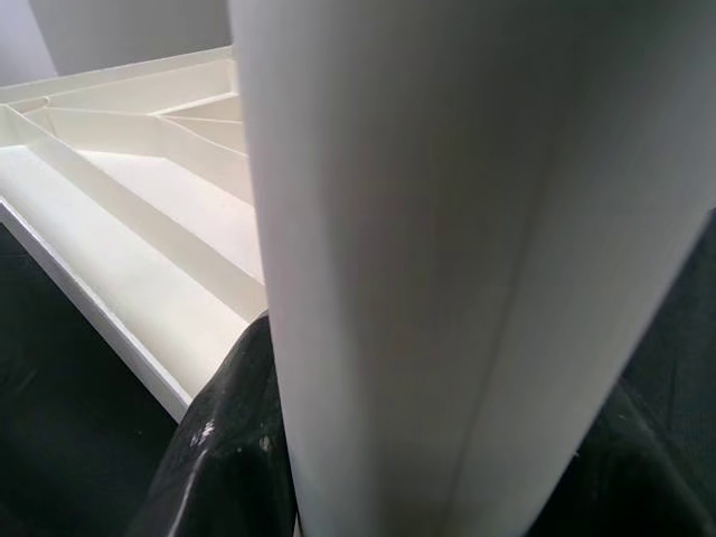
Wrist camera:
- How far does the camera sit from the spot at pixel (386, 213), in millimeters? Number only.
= 49
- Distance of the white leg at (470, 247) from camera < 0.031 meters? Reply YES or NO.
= NO
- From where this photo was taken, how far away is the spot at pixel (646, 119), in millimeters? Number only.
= 42
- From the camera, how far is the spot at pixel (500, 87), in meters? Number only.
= 0.041
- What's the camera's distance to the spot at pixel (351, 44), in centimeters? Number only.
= 4.2
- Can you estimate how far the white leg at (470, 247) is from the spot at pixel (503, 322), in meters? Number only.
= 0.011
